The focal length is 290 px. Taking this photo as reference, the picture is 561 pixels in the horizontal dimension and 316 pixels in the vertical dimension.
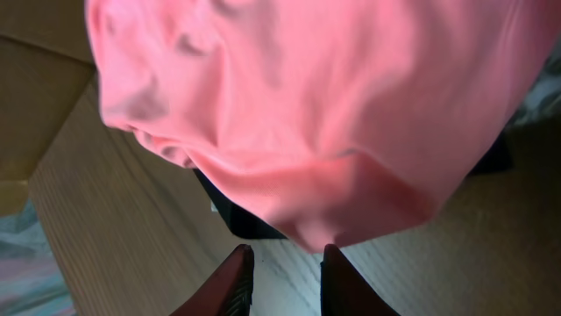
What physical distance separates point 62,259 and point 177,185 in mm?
216

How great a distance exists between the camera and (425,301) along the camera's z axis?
176mm

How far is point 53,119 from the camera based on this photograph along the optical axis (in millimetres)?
357

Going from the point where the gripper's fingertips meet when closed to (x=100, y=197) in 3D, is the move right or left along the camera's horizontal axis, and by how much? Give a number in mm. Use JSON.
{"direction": "left", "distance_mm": 207}

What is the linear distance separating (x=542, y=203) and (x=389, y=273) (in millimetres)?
93

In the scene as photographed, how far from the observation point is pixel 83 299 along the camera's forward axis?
32.6 cm

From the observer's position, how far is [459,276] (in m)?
0.169

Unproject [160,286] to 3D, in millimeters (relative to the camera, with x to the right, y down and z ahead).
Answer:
(-118, 123, 273)

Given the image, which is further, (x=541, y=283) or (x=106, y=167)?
(x=106, y=167)

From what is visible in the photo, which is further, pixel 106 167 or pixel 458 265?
pixel 106 167

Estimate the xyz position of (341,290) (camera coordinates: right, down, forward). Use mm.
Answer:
(13, 30, 64)

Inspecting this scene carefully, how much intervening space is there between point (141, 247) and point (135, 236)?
0.014 meters

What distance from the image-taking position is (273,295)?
219 millimetres

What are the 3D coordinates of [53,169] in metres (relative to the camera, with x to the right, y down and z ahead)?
(-0.300, 0.014, 0.368)

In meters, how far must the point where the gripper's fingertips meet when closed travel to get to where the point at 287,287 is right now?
0.135

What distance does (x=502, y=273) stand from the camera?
0.160 meters

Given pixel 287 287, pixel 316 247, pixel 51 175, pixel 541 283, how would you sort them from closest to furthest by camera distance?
1. pixel 316 247
2. pixel 541 283
3. pixel 287 287
4. pixel 51 175

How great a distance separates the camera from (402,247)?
183mm

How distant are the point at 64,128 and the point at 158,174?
0.604ft

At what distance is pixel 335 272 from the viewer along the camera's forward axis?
73mm

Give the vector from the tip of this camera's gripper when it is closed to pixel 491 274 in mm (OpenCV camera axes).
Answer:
(121, 33, 67)

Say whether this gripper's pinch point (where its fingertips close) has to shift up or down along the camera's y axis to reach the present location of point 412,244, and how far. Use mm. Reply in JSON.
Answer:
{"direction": "down", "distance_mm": 21}

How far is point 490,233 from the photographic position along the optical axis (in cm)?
16.3

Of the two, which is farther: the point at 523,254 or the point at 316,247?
the point at 523,254

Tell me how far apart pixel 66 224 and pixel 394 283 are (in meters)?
0.379

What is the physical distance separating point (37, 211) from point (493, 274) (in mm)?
505

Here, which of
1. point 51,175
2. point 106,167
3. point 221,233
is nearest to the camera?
point 221,233
